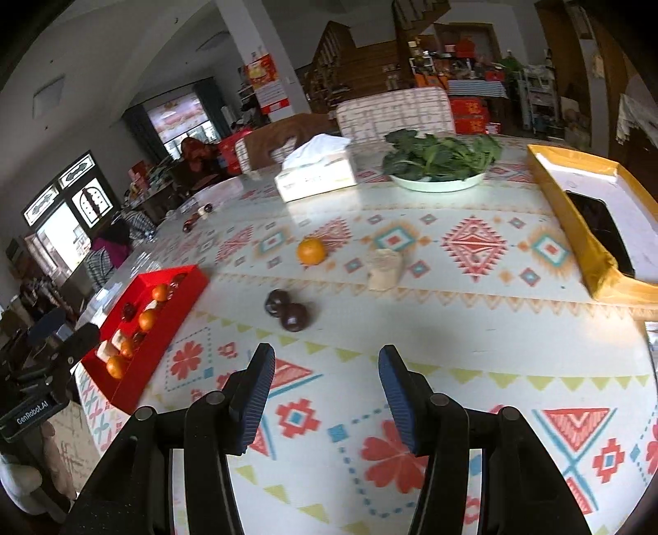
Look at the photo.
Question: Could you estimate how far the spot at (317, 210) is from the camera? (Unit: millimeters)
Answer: 398mm

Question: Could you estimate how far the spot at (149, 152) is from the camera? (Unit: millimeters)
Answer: 4034mm

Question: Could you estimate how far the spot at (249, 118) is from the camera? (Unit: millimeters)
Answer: 2485mm

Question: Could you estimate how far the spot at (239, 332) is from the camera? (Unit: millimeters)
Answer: 260mm

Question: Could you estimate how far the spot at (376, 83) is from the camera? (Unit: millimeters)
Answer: 2729mm

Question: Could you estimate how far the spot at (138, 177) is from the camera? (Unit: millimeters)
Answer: 3159mm

